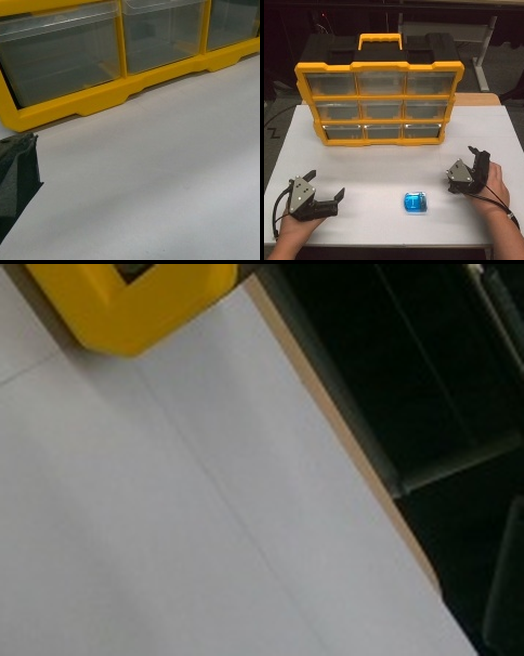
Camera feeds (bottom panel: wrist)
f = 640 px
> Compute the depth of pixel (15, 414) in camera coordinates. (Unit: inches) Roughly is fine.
6 inches
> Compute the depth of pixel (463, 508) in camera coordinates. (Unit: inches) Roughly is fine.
66 inches
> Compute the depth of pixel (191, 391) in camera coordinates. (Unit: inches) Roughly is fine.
10 inches
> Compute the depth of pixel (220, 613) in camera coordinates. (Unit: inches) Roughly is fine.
8 inches
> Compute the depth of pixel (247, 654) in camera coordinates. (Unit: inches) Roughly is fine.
8 inches
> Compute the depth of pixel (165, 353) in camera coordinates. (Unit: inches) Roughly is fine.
10 inches
